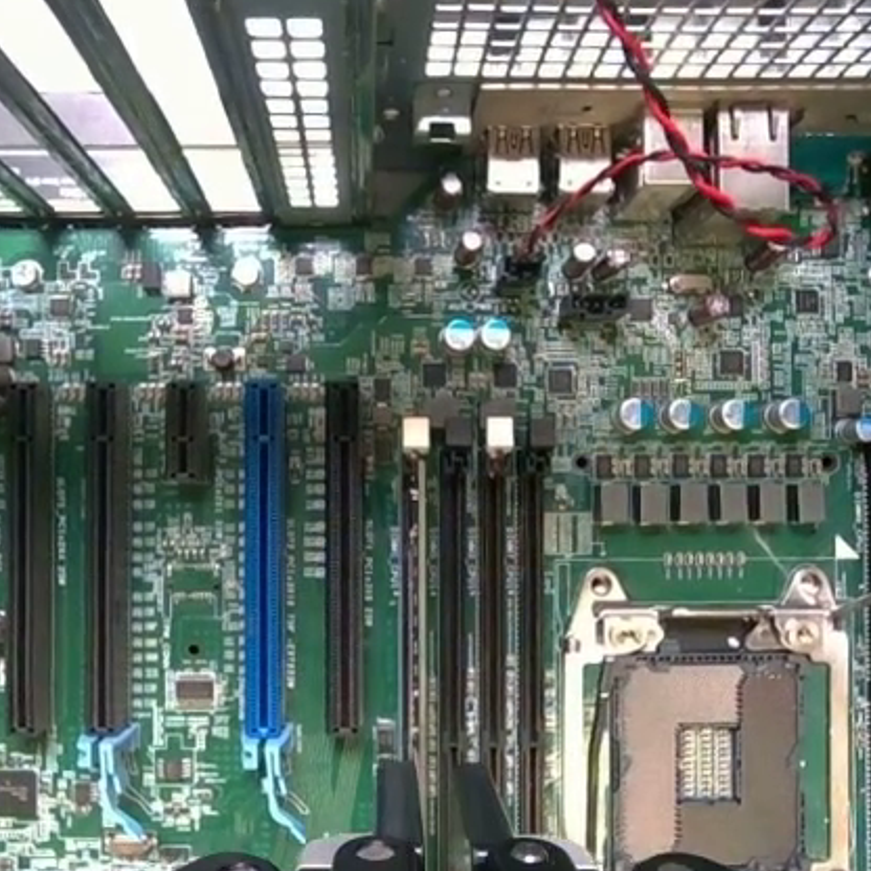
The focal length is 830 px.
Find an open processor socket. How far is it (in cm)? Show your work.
Location: (706, 756)
Endpoints: (562, 740), (851, 740)
Size in pixels = 851 - 562 = 289 px
True size ≈ 7.8 cm
Depth = focal length * true size / size in pixels = 830 * 7.8 / 289 = 22.4 cm
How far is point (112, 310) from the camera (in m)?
0.219
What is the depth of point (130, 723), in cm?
21.6
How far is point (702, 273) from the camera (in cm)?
22.0
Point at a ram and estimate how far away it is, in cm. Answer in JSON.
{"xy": [417, 639], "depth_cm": 21.4}
